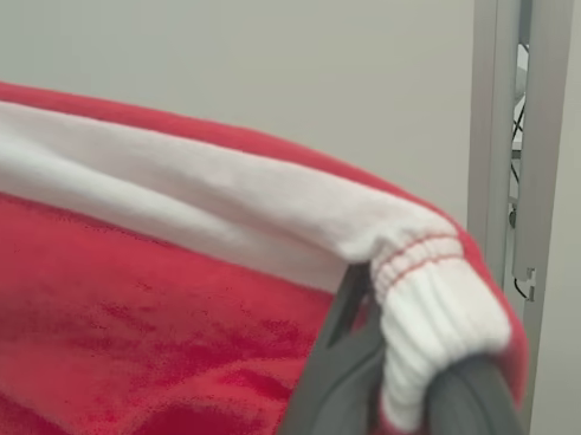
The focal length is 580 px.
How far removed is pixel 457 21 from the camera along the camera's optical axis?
1.603ft

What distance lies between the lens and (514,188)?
50.6cm

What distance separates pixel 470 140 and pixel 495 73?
6.3 cm

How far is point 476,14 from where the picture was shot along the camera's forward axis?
1.567 feet

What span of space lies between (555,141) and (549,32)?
92 millimetres

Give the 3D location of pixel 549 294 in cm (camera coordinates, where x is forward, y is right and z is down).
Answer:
(51.6, 24.2, 7.4)

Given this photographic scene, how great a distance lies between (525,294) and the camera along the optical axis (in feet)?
1.716

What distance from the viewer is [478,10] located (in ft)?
1.560

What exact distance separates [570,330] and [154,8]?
1.580ft

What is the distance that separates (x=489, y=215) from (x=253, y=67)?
0.844 feet

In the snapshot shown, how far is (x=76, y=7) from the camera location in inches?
22.51

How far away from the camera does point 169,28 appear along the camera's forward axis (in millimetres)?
543

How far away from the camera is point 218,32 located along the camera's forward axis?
535 millimetres

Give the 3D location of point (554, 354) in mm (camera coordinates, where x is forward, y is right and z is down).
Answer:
(532, 254, 133)

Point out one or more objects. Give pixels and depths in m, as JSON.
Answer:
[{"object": "metal post", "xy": [505, 27], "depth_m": 0.468}]
